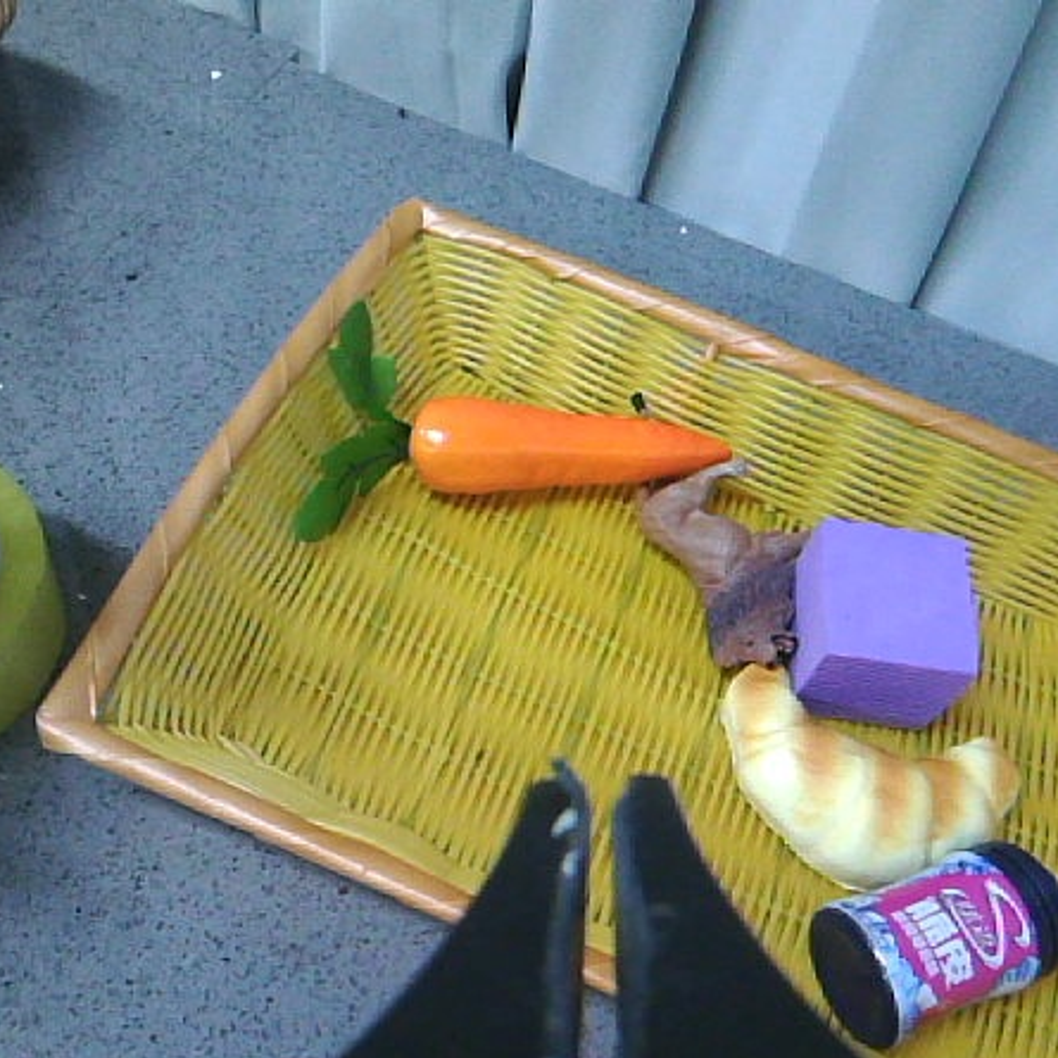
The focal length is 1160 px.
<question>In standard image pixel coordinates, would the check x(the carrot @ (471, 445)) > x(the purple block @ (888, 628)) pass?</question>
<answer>no</answer>
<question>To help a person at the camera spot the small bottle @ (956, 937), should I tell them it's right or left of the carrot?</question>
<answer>right</answer>
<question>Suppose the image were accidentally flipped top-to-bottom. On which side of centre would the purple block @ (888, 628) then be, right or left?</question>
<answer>right</answer>
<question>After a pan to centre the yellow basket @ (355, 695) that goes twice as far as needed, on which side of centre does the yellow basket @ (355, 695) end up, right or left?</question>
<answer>right</answer>
